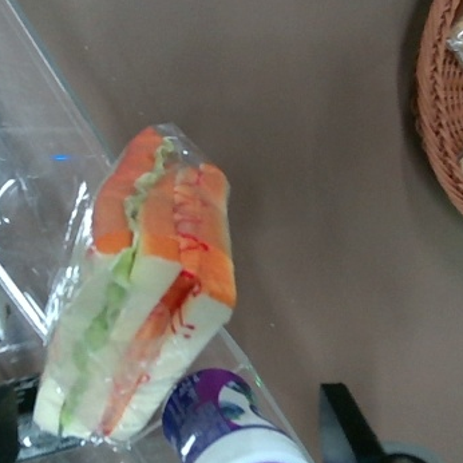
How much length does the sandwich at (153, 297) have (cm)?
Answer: 13.3 centimeters
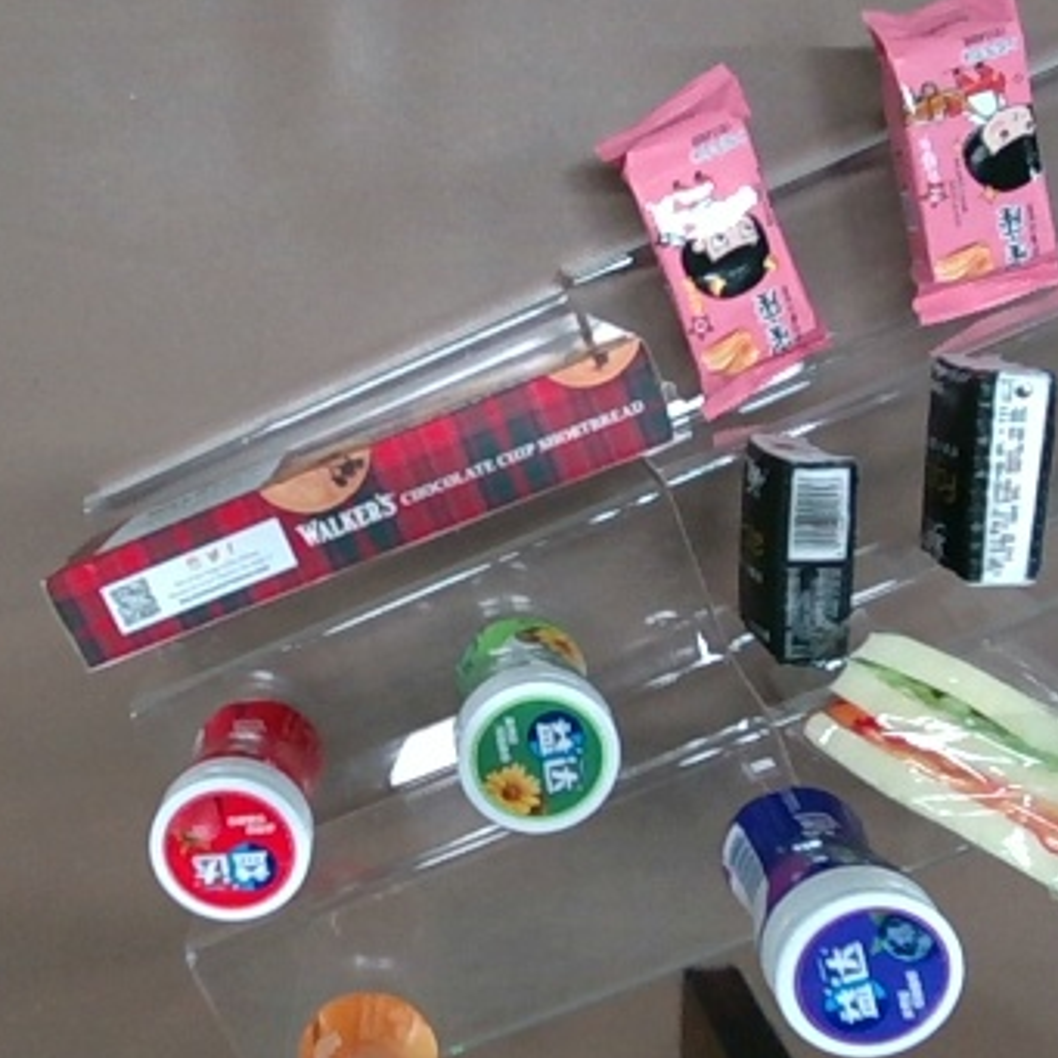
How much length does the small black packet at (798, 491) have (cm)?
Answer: 7.6 centimeters
